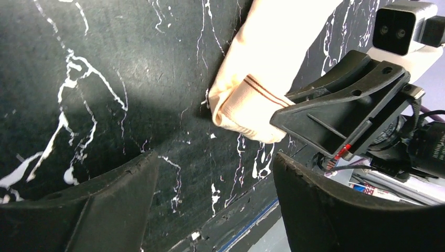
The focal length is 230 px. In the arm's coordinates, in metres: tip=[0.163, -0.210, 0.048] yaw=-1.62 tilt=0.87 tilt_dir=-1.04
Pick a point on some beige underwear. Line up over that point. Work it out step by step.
Beige underwear: pixel (262, 79)
Spot straight below the gripper: (182, 137)
Error right in the image ≈ 0.066 m
Error up in the image ≈ 0.036 m
Image right, in the arm's axes = (cos(yaw), sin(yaw)) = (cos(-1.62), sin(-1.62)) = (-0.049, -0.999)
Image up, in the arm's axes = (-sin(yaw), cos(yaw)) = (0.999, -0.049)
Move = error right × image right + error up × image up = 0.066 × (-0.049, -0.999) + 0.036 × (0.999, -0.049) = (0.033, -0.068) m
New position = tip + move = (0.163, -0.210) + (0.033, -0.068) = (0.196, -0.278) m
Distance to move = √(0.033² + (-0.068)²) = 0.076 m
Lined up before the move (within 0.02 m)? 0.076 ≥ 0.02, so no
